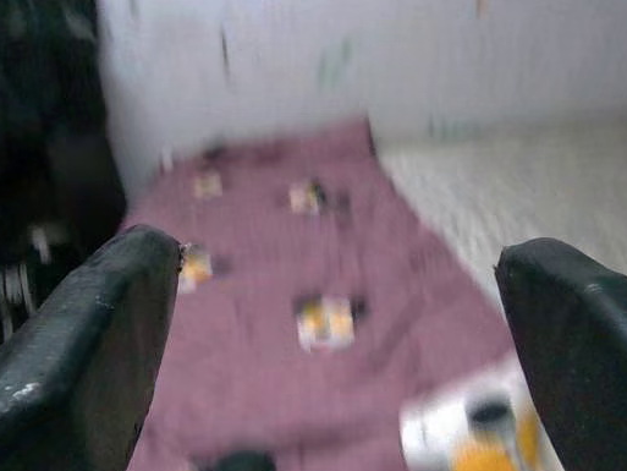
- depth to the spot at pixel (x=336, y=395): 22.8 in.
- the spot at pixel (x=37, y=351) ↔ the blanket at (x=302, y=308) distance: 28.1 in.
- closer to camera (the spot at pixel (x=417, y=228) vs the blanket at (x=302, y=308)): The blanket at (x=302, y=308).
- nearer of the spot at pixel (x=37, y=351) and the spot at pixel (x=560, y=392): The spot at pixel (x=37, y=351).
